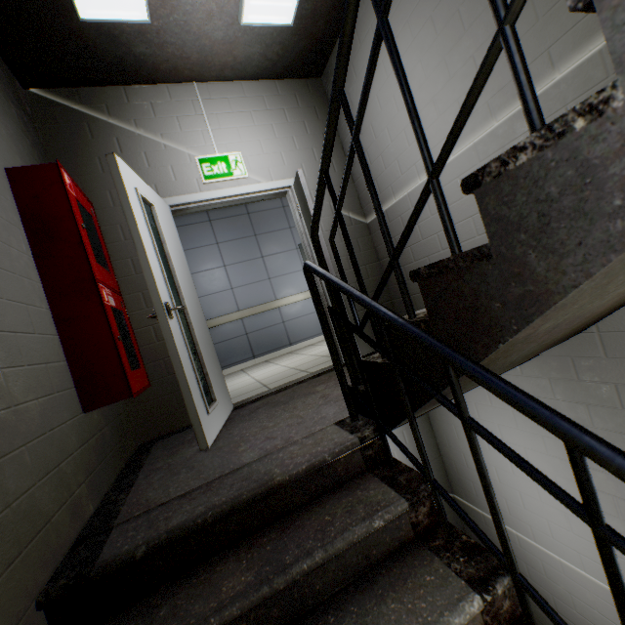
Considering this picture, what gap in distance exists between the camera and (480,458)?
3.11ft

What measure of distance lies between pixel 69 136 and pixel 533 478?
4.04 metres

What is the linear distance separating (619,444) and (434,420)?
1875 millimetres

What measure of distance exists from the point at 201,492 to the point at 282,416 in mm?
858

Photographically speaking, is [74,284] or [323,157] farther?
[74,284]

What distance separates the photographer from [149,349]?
2920 millimetres

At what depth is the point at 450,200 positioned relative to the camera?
2.64m

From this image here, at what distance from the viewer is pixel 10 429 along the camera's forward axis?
4.09 ft

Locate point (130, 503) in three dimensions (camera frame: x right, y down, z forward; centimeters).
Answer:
(-96, 101, 165)

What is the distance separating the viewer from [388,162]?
319cm

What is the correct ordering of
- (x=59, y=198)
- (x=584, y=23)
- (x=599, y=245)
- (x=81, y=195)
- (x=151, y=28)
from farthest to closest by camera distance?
1. (x=151, y=28)
2. (x=81, y=195)
3. (x=59, y=198)
4. (x=584, y=23)
5. (x=599, y=245)

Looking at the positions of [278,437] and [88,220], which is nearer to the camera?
[278,437]

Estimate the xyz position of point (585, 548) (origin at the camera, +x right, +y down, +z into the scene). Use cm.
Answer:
(214, 185, 245)

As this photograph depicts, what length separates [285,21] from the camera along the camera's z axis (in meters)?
2.90

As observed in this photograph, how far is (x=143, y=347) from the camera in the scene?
2902 millimetres

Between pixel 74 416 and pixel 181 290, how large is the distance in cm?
112

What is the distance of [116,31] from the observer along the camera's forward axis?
2.57 m

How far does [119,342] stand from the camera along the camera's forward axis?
2.09 m

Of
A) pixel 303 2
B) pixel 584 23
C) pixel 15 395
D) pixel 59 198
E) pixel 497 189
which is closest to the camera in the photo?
pixel 497 189

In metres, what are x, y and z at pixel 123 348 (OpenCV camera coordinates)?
(-1.30, 0.24, 2.14)

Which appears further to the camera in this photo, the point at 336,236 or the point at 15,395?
the point at 336,236

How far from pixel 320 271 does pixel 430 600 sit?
4.36 feet

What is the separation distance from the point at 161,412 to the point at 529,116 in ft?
10.5
